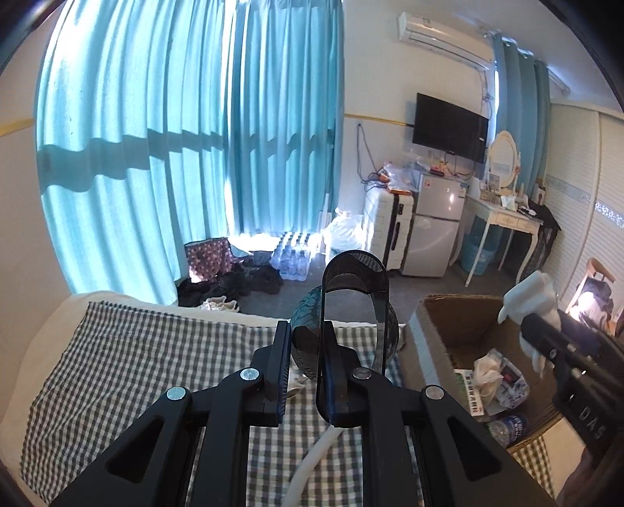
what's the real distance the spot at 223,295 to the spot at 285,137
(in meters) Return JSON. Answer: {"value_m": 1.294}
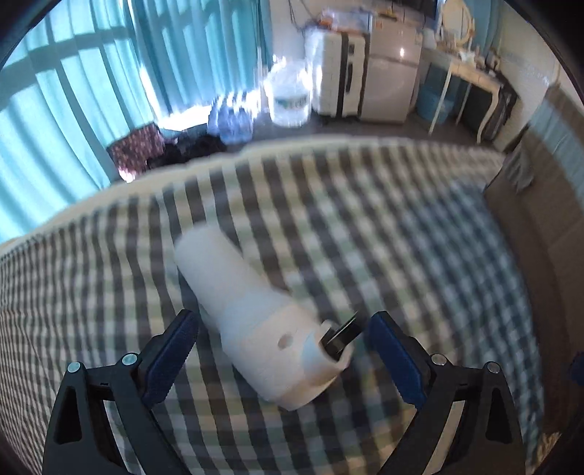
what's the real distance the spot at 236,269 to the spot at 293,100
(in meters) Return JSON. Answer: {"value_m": 1.351}
